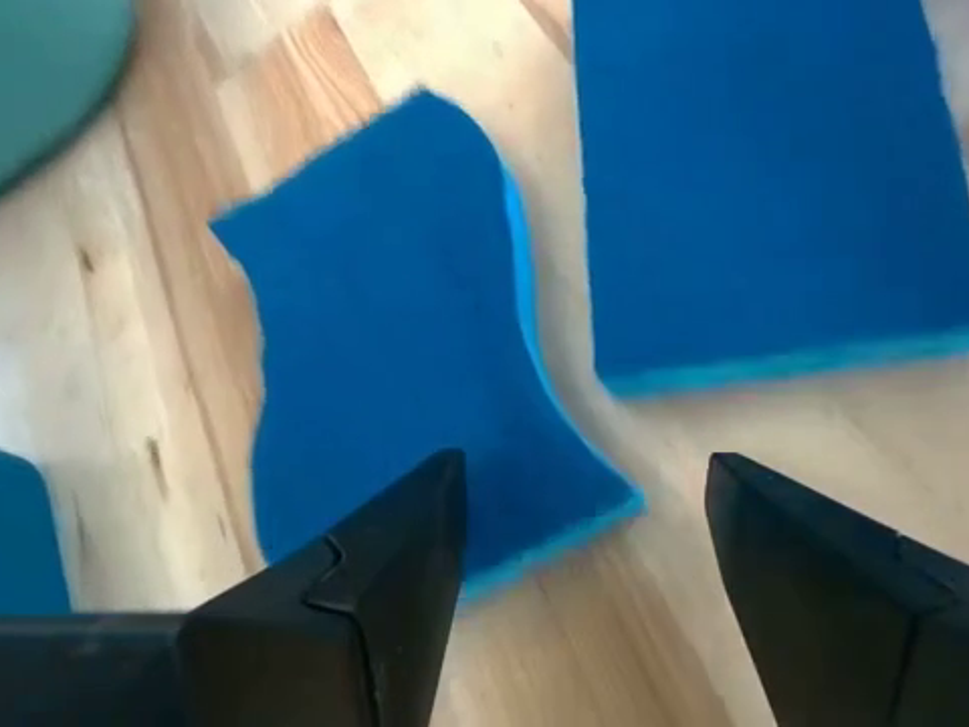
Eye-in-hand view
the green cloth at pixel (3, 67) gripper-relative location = 16.5 cm to the left, 7.4 cm up, 10.9 cm forward.
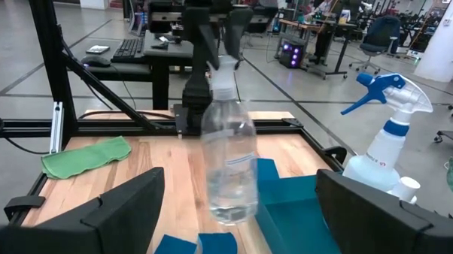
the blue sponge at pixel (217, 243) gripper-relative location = 1.4 cm to the left, 28.3 cm down, 25.0 cm forward.
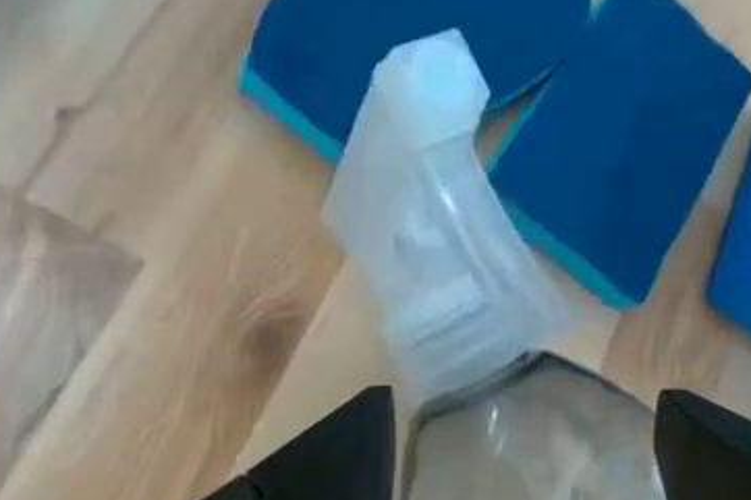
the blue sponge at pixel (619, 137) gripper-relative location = 3.7 cm to the right, 3.1 cm up, 13.0 cm forward.
